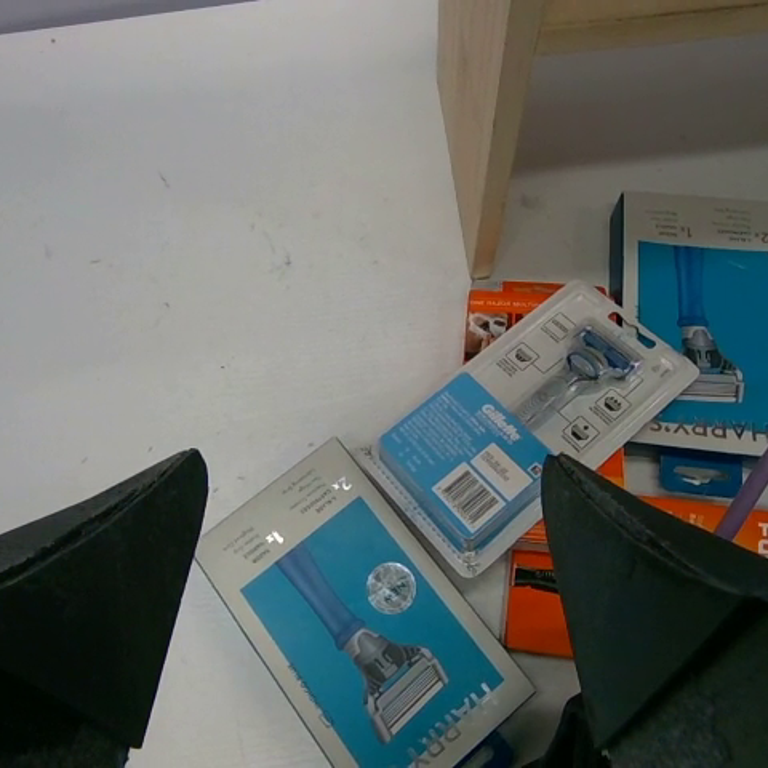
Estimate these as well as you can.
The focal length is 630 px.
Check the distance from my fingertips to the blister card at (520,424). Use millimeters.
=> about 228 mm
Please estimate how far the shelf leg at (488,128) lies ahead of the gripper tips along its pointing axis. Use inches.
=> about 9.4 in
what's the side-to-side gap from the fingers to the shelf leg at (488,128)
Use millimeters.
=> right by 50 mm
